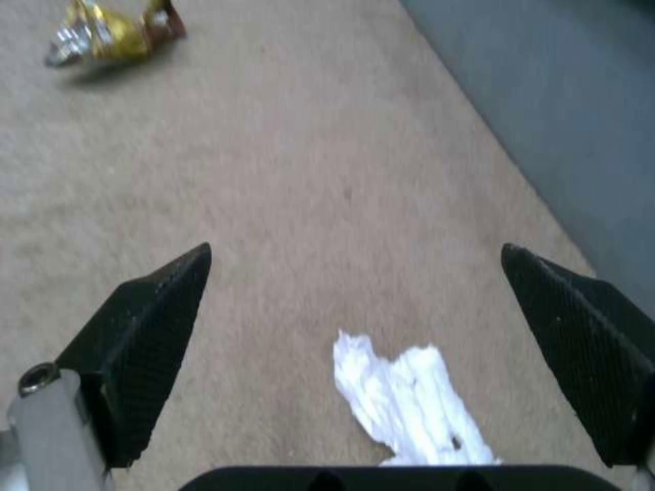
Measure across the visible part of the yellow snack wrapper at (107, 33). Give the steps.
Real span ≈ 15.6 cm
Endpoints: (55, 33), (185, 33)
Apparent span = 185 - 55 = 130 px
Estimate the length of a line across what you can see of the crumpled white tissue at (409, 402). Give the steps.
Real span ≈ 7.5 cm
Endpoints: (363, 428), (450, 380)
Apparent span = √((450 - 363)² + (428 - 380)²) = 99 px
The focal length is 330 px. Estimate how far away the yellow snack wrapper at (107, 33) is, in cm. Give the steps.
Depth = focal length · real span / apparent span = 330 · 15.6 / 130 = 39.6 cm
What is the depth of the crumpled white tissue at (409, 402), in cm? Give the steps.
Depth = focal length · real span / apparent span = 330 · 7.5 / 99 = 25.0 cm
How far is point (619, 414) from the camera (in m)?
0.075
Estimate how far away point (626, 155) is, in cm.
26.9
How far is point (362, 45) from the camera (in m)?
0.520
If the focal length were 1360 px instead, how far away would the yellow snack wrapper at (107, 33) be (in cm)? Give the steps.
Depth = focal length · real span / apparent span = 1360 · 15.6 / 130 = 163.2 cm
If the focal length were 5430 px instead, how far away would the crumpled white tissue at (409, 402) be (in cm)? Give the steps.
Depth = focal length · real span / apparent span = 5430 · 7.5 / 99 = 411.4 cm
